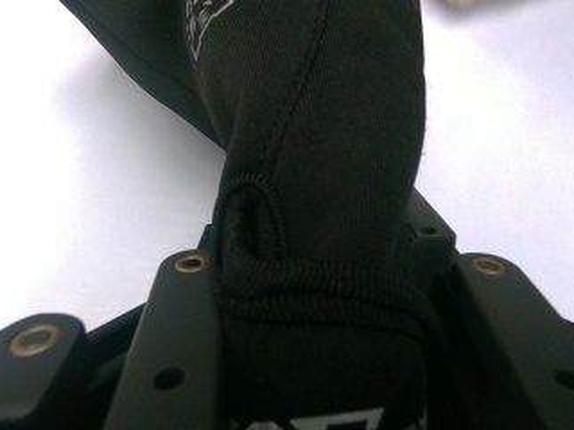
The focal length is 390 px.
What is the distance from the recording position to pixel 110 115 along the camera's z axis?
0.145 m

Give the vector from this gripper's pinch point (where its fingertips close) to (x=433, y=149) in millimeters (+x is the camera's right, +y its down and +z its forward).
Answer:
(44, -27, 34)

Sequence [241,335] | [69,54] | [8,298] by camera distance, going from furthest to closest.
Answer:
[69,54], [8,298], [241,335]

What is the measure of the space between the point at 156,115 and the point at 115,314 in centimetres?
7.2

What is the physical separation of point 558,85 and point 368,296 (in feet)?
0.493

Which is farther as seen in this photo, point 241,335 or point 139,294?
point 139,294

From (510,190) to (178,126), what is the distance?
12.5 cm

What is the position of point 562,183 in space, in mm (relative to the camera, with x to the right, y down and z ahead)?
(104, -12, 144)

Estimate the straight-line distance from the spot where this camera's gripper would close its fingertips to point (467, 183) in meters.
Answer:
0.064

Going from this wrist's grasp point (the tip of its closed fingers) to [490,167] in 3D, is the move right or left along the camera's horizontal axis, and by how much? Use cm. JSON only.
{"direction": "right", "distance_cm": 6.5}

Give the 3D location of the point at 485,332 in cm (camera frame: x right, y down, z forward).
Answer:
(3.2, 1.9, 6.2)

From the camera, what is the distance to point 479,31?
0.159 meters

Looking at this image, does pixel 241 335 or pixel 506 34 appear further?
pixel 506 34

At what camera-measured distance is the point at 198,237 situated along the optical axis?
5.29 inches

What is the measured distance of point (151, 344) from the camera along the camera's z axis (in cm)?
5.9

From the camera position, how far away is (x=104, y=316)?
127 millimetres

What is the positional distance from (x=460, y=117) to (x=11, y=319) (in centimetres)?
17.2

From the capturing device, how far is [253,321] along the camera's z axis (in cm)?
6.1

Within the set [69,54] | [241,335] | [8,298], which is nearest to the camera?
[241,335]

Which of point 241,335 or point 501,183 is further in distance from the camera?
point 501,183

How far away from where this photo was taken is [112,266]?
0.429 feet

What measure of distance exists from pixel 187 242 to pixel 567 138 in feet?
0.490

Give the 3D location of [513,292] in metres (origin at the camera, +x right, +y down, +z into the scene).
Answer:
(0.041, 0.014, 0.070)

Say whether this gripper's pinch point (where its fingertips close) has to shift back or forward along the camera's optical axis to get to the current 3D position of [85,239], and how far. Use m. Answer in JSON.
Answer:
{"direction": "forward", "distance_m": 0.021}

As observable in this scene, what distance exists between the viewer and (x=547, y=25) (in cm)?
16.1

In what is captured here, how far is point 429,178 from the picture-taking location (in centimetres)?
14.2
